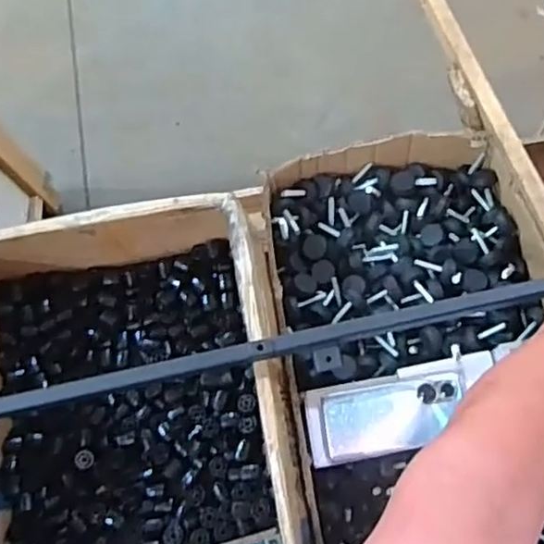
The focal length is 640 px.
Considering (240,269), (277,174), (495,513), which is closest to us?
(495,513)

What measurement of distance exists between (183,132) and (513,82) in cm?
107.6

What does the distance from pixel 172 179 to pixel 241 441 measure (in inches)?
42.48

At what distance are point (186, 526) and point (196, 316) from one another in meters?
0.239

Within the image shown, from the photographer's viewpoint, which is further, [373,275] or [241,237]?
[373,275]

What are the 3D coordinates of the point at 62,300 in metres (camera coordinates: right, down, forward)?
(-0.263, 0.033, 0.843)

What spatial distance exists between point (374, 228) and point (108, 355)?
373mm

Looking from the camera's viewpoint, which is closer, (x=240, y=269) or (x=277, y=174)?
(x=240, y=269)

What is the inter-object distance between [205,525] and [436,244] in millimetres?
424

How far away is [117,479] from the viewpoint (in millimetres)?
776

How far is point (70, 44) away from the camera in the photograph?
1.873m

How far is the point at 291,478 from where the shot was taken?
63.8 centimetres

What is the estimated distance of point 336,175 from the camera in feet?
2.634

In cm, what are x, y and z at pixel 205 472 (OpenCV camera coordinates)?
(-7.2, 22.8, 76.0)

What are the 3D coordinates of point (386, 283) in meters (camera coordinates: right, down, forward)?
(0.142, 0.013, 0.773)

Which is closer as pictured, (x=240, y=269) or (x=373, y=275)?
(x=240, y=269)

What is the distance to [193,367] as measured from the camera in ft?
2.096

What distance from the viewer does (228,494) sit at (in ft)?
2.449

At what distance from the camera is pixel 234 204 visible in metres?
0.710

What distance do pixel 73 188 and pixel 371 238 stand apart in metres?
1.120

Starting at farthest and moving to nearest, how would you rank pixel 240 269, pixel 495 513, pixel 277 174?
pixel 277 174
pixel 240 269
pixel 495 513

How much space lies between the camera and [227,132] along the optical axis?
175.3 cm

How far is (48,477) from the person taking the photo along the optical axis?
2.592 feet
